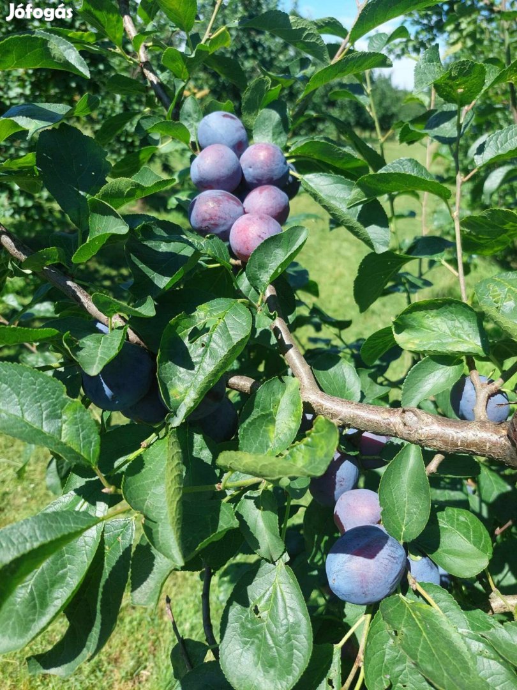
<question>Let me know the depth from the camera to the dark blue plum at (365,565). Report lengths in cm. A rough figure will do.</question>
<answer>39 cm</answer>
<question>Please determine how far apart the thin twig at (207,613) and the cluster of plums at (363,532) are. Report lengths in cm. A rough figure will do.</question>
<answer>13 cm</answer>
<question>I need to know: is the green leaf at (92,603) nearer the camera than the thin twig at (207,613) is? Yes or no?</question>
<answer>yes</answer>
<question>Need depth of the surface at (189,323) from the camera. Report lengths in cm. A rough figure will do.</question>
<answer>39 cm</answer>
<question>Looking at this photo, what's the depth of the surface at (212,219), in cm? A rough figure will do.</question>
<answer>47 cm</answer>
